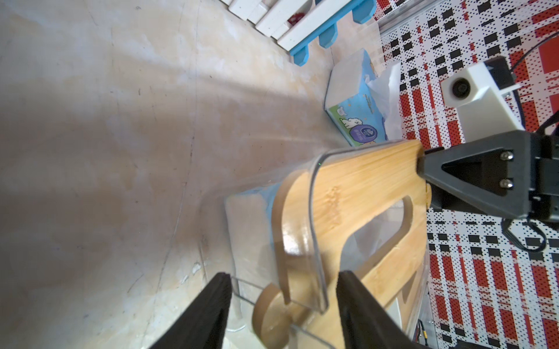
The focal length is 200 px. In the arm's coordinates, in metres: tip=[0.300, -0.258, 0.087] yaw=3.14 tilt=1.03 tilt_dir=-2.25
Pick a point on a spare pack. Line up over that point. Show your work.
Spare pack: at (354, 99)
Spot straight below the gripper: (282, 283)
Error right in the image: about 0.158 m
Error up in the image: about 0.180 m
Image right, in the arm's axes = (cos(yaw), sin(yaw)) = (cos(3.14), sin(3.14)) = (-1.000, 0.002)
Image up, in the arm's axes = (-sin(yaw), cos(yaw)) = (-0.002, -1.000)
Move = error right * image right + error up * image up = 0.158 * (-1.000, 0.002) + 0.180 * (-0.002, -1.000) = (-0.158, -0.180) m
Goal = tip + move = (0.300, -0.258) + (-0.158, -0.180) = (0.142, -0.438) m
Distance to move = sqrt((-0.158)^2 + (-0.180)^2) = 0.240 m
Lined up to begin with (within 0.02 m)? 0.240 >= 0.02, so no
